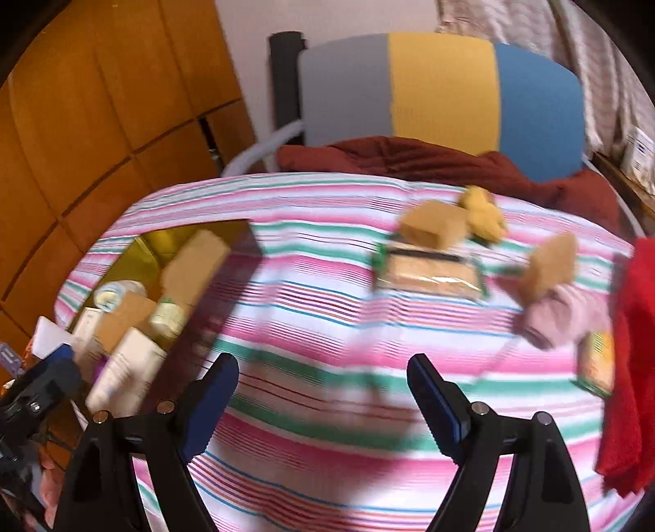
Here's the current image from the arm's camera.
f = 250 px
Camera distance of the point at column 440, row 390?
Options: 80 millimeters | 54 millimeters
80 millimeters
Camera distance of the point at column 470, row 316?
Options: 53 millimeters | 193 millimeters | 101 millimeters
193 millimeters
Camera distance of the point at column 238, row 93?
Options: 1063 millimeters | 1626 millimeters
1063 millimeters
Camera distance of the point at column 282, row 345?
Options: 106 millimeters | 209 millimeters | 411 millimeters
209 millimeters
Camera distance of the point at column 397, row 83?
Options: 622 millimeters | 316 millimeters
622 millimeters
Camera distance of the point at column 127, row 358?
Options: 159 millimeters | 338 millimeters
159 millimeters
